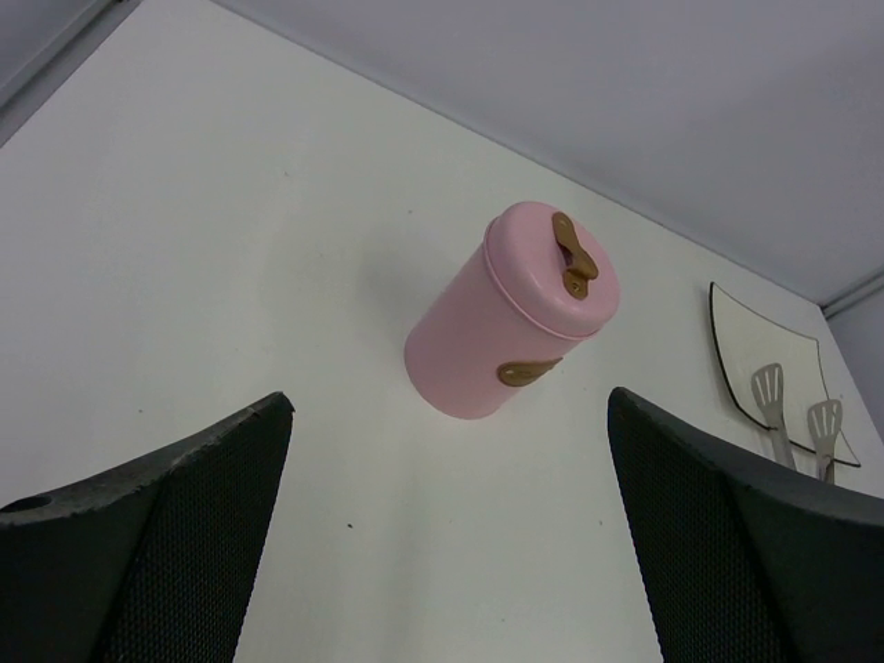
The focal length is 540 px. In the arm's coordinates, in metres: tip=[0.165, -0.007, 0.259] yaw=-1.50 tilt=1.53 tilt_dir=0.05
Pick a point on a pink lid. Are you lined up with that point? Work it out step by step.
Pink lid: at (522, 252)
Going straight down, the gripper lands at: (261, 586)
Gap right in the picture ≈ 0.099 m
Gap up in the picture ≈ 0.182 m
Picture right, in the arm's axes = (cos(yaw), sin(yaw)) = (cos(-1.50), sin(-1.50)) = (0.071, -0.997)
Picture up, in the arm's axes = (-sin(yaw), cos(yaw)) = (0.997, 0.071)
Move = gap right * picture right + gap up * picture up = 0.099 * (0.071, -0.997) + 0.182 * (0.997, 0.071) = (0.188, -0.086) m
Target = tip + move = (0.165, -0.007) + (0.188, -0.086) = (0.353, -0.093) m
Distance to move = sqrt(0.188^2 + (-0.086)^2) = 0.207 m
Lined up (within 0.02 m)? 0.207 >= 0.02, so no
